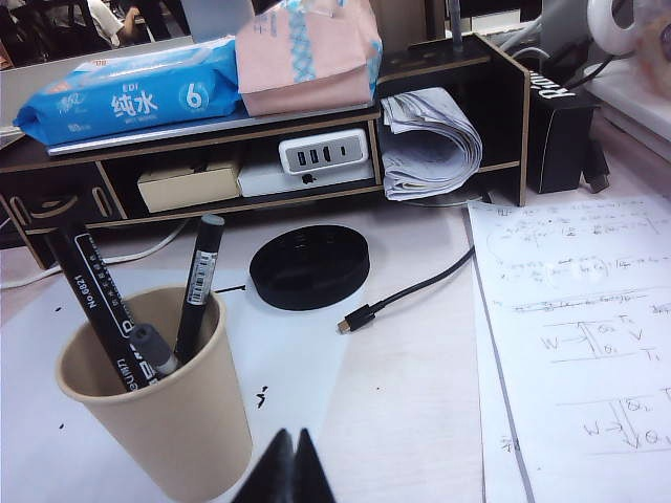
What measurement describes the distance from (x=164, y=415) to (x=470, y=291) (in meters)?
0.227

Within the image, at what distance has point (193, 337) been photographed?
23.8cm

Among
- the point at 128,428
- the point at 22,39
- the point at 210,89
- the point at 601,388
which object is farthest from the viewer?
the point at 22,39

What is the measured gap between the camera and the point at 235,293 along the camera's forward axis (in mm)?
395

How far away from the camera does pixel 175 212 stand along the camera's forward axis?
17.84 inches

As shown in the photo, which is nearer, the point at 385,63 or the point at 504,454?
the point at 504,454

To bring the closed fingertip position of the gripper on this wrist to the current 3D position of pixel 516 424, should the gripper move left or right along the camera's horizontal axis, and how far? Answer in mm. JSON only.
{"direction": "right", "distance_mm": 100}

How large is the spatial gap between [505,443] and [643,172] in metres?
0.337

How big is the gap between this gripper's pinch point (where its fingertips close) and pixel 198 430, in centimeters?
13.9

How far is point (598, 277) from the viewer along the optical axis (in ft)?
1.106

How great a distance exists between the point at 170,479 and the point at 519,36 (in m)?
0.648

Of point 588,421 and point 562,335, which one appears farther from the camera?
point 562,335

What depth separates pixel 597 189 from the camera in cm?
43.3

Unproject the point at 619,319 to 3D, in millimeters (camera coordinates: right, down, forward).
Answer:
(174, 43, 301)

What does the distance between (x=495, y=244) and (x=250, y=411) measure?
231 mm

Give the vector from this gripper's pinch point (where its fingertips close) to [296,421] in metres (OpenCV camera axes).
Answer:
(-0.017, 0.062, 0.180)

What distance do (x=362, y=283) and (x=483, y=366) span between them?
4.76 inches

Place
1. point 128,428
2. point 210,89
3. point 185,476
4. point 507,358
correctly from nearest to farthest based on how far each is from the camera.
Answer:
point 128,428, point 185,476, point 507,358, point 210,89

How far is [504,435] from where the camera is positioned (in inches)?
9.71

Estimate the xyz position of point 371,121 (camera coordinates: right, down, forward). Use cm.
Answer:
(2.5, -10.7, 39.6)

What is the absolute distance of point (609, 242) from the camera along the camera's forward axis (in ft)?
1.208

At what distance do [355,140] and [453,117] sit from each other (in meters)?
0.086

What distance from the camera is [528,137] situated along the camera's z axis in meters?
0.447

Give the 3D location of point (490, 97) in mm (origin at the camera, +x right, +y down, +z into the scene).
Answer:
(147, -151, 475)

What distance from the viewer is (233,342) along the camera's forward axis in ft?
1.134

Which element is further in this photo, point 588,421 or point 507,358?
point 507,358

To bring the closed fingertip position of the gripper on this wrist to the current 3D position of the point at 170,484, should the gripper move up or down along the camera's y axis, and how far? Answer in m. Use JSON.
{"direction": "down", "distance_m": 0.079}
